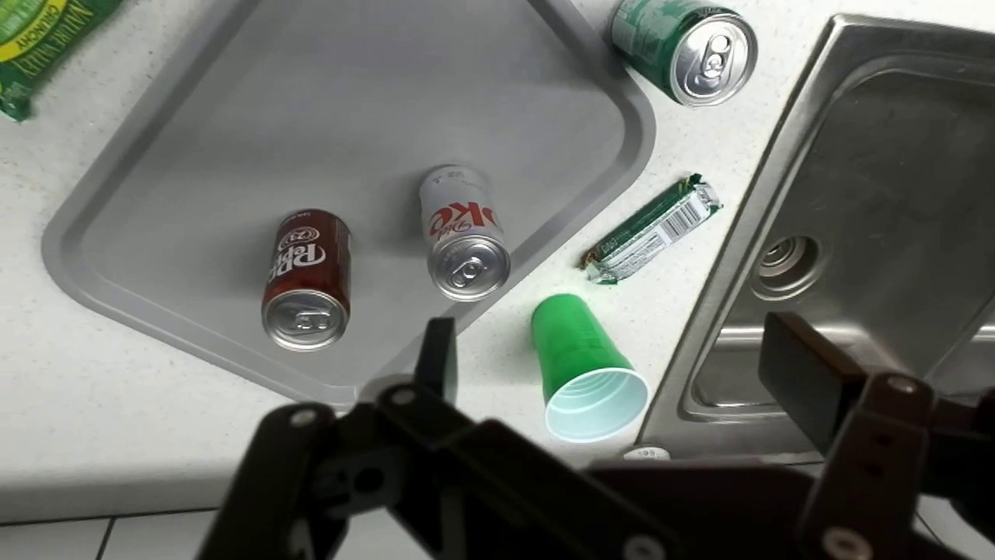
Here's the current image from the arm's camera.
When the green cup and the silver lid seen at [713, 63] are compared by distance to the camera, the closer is the silver lid.
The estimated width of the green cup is 0.074 m.
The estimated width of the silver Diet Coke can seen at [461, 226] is 0.050 m.
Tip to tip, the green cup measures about 0.127 m.
